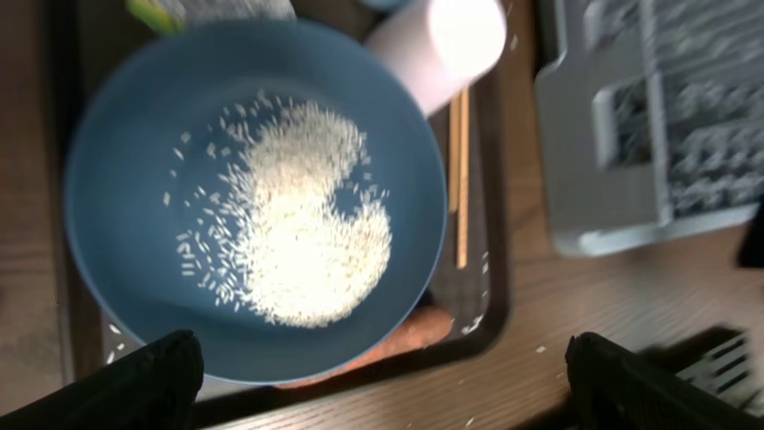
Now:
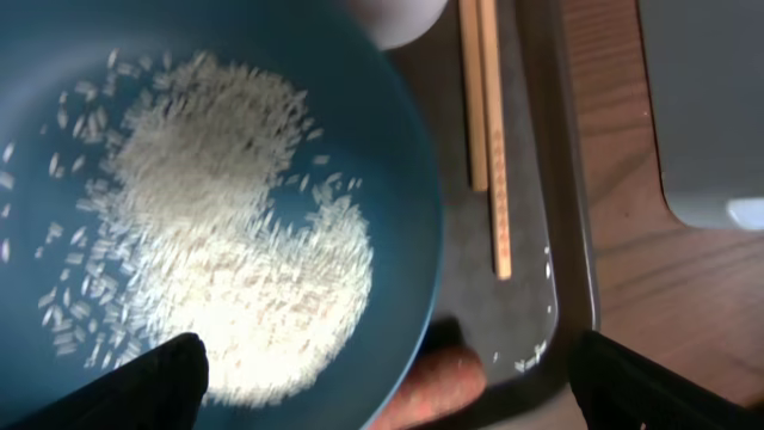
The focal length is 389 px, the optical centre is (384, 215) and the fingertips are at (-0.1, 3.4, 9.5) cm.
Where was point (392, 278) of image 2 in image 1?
[406, 250]
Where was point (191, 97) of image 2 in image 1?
[301, 125]
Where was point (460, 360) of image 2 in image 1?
[439, 310]
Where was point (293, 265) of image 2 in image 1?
[343, 237]
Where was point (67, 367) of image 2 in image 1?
[188, 283]
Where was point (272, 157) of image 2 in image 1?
[340, 169]
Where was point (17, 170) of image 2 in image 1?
[185, 149]
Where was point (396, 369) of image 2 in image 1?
[402, 310]
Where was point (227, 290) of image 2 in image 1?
[303, 247]
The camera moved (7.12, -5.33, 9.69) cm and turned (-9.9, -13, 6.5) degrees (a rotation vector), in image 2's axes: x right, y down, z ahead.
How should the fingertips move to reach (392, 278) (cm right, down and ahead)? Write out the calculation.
In image 1: (406, 250)
Lens distortion: small
With the camera's turn undone = (406, 250) rotated by (9.9, 13, -6.5) degrees = (497, 175)
Parallax in x = 497 - 392 = 105 px
Pixels from centre = 497 - 384 = 113 px
Depth = (focal length × move right - pixels from centre × move ahead) / parallax = (389 × 7.12 - 113 × 9.69) / 105 = (2769.68 - 1094.97) / 105 = 1674.71 / 105 = 15.9 cm
Right of the camera = (x - centre x) × depth / focal length = (392 - 384) × 15.9 / 389 = 0.3 cm
Down from the camera = (y - centre y) × depth / focal length = (278 - 215) × 15.9 / 389 = 2.6 cm
Offset = (right, down, depth) - fingertips = (0.3, 2.6, 15.9) - (-0.1, 3.4, 9.5) = (0.4, -0.8, 6.4) cm
Is that point where the fingertips would close? no
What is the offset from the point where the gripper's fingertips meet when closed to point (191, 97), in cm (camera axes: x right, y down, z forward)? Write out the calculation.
In image 1: (301, 125)
Lens distortion: small
With the camera's turn undone = (301, 125) rotated by (9.9, 13, -6.5) degrees = (375, 59)
Parallax in x = 375 - 191 = 184 px
Pixels from centre = 375 - 384 = -9 px
Depth = (focal length × move right - pixels from centre × move ahead) / parallax = (389 × 7.12 - (-9) × 9.69) / 184 = (2769.68 - (-87.21)) / 184 = 2856.89 / 184 = 15.5 cm
Right of the camera = (x - centre x) × depth / focal length = (191 - 384) × 15.5 / 389 = -7.7 cm
Down from the camera = (y - centre y) × depth / focal length = (97 - 215) × 15.5 / 389 = -4.7 cm
Offset = (right, down, depth) - fingertips = (-7.7, -4.7, 15.5) - (-0.1, 3.4, 9.5) = (-7.6, -8.1, 6.0) cm
Is that point where the fingertips would close? no
